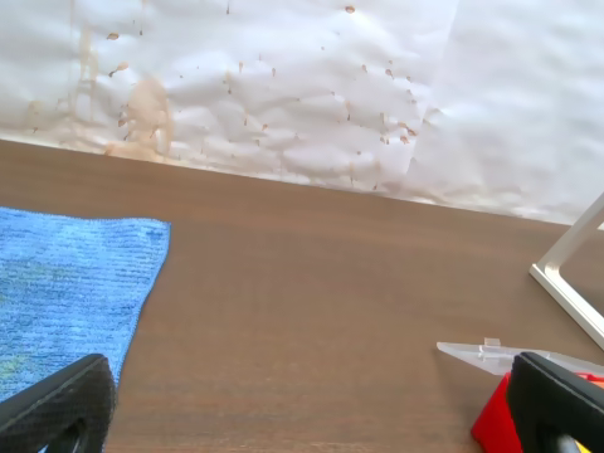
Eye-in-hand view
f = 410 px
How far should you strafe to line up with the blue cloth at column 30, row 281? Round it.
Taken left-right from the claw, the blue cloth at column 30, row 281 is located 9 inches left.
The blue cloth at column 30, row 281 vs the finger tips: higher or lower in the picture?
In the picture, the blue cloth at column 30, row 281 appears higher than the finger tips.
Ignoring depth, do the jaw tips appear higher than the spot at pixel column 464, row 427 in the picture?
Yes.
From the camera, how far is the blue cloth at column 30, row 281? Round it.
The blue cloth at column 30, row 281 is at a depth of 13 inches.
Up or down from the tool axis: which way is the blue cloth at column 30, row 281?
For pointing at the blue cloth at column 30, row 281, the required vertical shift in the tool frame is down.
